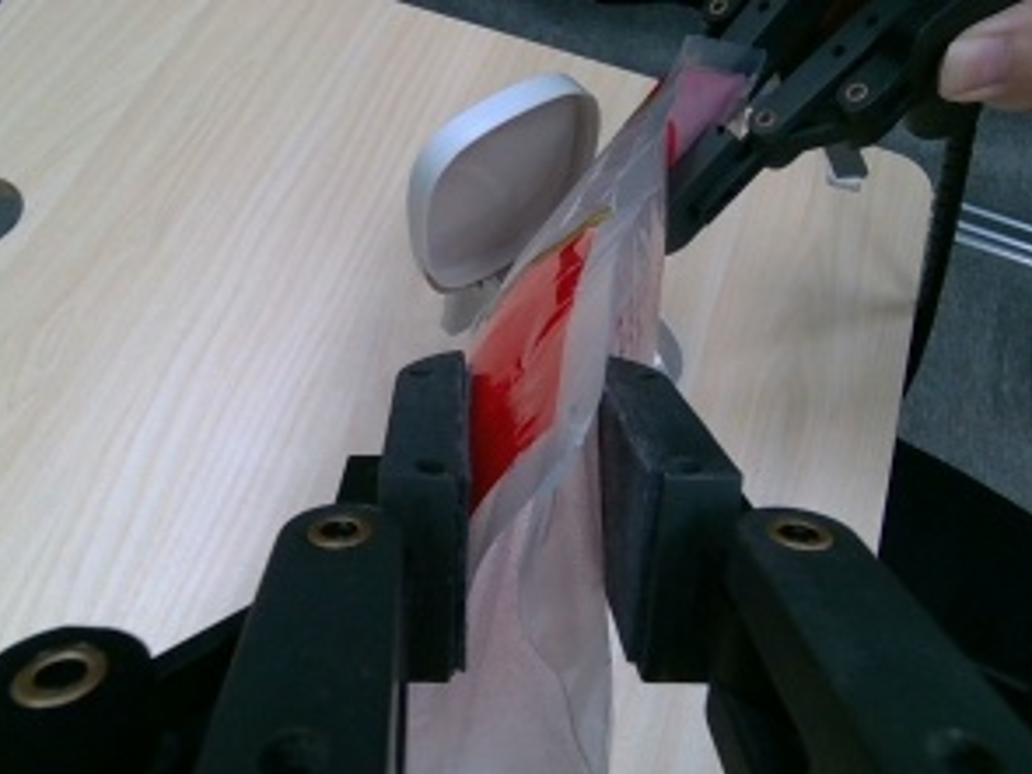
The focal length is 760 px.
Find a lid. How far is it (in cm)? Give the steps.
Pixel: (498, 166)
Edges: (420, 265), (568, 78)
Size in pixels = √((568 - 420)² + (265 - 78)²) = 238 px
Actual size ≈ 7.8 cm
Depth = focal length × actual size / size in pixels = 760 × 7.8 / 238 = 24.9 cm
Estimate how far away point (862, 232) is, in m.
0.45
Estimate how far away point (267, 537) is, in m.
0.36
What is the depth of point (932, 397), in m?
1.09
